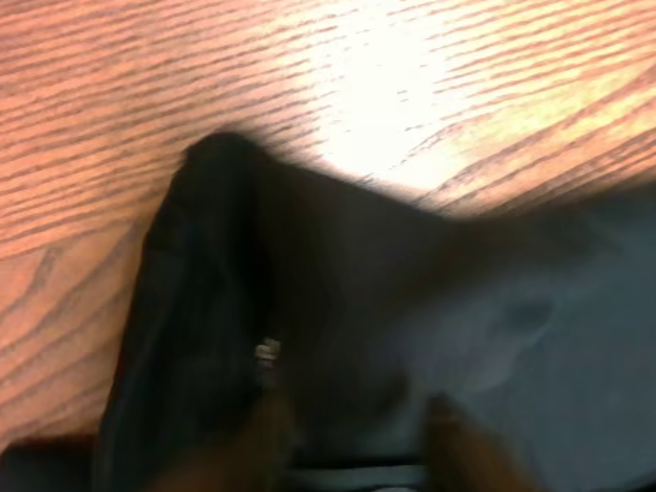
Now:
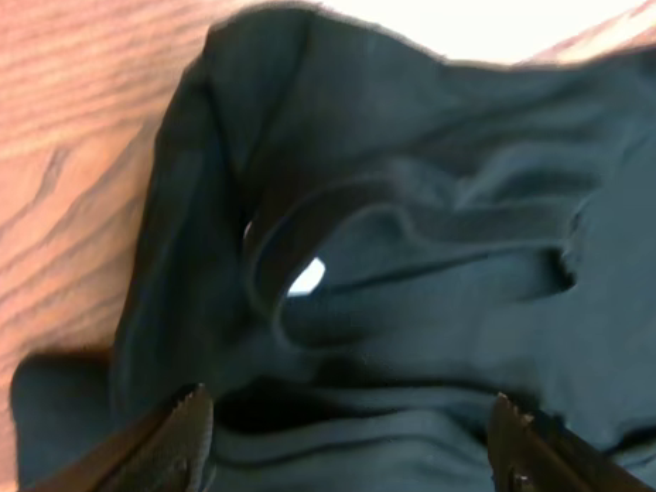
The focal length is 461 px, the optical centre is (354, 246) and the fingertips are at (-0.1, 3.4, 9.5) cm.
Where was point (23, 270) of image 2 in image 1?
[9, 362]
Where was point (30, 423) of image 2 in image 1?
out of view
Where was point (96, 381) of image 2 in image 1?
[78, 473]
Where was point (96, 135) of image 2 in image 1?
[87, 235]
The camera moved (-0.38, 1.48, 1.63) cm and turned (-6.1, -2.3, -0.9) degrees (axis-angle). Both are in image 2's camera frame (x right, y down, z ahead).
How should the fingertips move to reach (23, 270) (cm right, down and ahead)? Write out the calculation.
Match in image 1: (9, 362)
Lens distortion: small
With the camera's turn undone = (9, 362) rotated by (6.1, 2.3, 0.9) degrees = (42, 304)
Parallax in y = 304 - 270 = 34 px
Pixels from centre = 304 - 246 = 58 px
Depth = (focal length * move down - pixels from centre * move ahead) / parallax = (461 * 1.48 - 58 * 1.63) / 34 = (682.28 - 94.54) / 34 = 587.74 / 34 = 17.3 cm
Right of the camera ≈ -12.6 cm
Down from the camera ≈ 0.9 cm
Offset = (right, down, depth) - fingertips = (-12.6, 0.9, 17.3) - (-0.1, 3.4, 9.5) = (-12.5, -2.5, 7.8) cm
Is that point where the fingertips would close? no
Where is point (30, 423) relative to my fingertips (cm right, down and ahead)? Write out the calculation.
Match in image 1: out of view, so can't triangulate
Depth ≈ 18.0 cm
Right of the camera ≈ -12.9 cm
Down from the camera ≈ 7.0 cm
Offset = (right, down, depth) - fingertips = (-12.9, 7.0, 18.0) - (-0.1, 3.4, 9.5) = (-12.8, 3.6, 8.5) cm
Is that point where the fingertips would close? no
